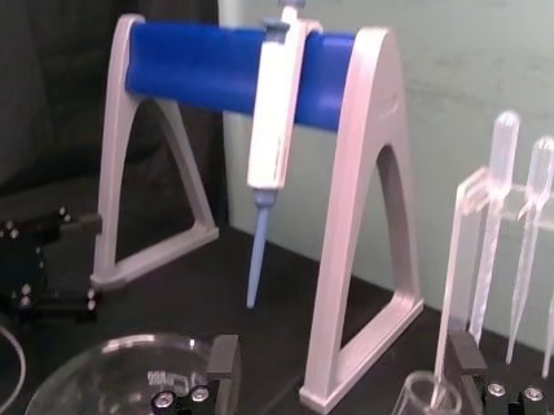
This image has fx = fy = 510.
- Where along the depth axis is point column 214, row 202, counting from the camera?
- 1.070 m
- Where along the depth axis is point column 539, row 238, counting from the camera?
- 0.715 m
- Where along the depth axis is point column 518, row 212, counting from the camera?
- 0.298 m
- Where along the depth axis is point column 317, row 211, counting from the camera?
- 0.987 m
- Where along the depth axis is point column 504, row 312, counting from the camera?
- 0.797 m
- Where along the depth axis is point column 333, row 0, counting from the camera?
- 0.799 m
- How far is point column 392, row 67 from me, looking through this camera?
- 0.345 m
